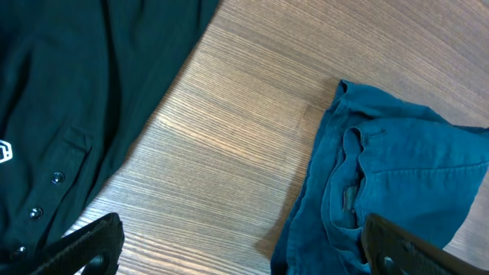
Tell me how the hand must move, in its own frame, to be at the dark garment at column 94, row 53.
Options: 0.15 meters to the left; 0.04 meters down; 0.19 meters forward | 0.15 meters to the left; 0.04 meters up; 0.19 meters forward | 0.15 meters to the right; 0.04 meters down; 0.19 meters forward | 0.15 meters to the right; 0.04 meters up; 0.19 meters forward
0.15 meters to the left; 0.04 meters up; 0.19 meters forward

